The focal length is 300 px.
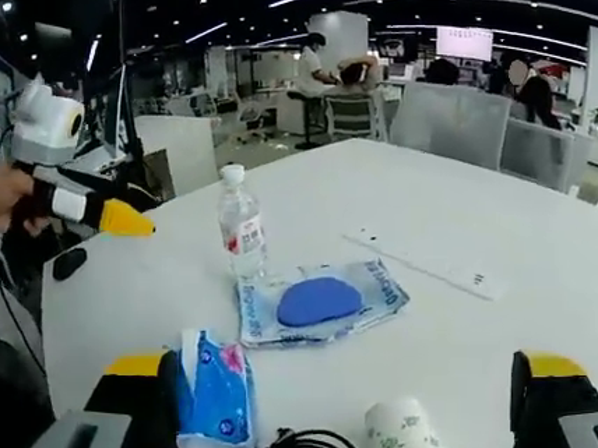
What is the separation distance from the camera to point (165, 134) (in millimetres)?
1971

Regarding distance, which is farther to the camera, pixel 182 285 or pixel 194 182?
pixel 194 182

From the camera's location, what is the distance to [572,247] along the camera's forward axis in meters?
0.427

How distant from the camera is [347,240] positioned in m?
0.535

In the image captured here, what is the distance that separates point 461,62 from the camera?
2.617 metres

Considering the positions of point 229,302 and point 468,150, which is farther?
point 468,150

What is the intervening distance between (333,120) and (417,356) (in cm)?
291.5

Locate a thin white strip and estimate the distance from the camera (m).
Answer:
[425,261], 0.461 m

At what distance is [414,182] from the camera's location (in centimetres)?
75.9

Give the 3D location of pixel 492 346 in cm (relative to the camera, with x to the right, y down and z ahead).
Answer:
(23.9, 15.8, 29.2)

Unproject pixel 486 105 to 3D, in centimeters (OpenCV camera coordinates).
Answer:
(72.2, -47.6, 92.4)

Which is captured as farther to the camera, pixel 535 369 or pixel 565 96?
pixel 565 96

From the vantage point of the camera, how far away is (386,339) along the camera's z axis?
1.101 ft

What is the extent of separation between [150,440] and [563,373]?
0.421 feet

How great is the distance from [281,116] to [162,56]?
2.848 meters

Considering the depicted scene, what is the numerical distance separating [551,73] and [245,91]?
19.370 feet

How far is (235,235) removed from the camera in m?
0.391

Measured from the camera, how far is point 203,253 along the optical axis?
0.534 metres
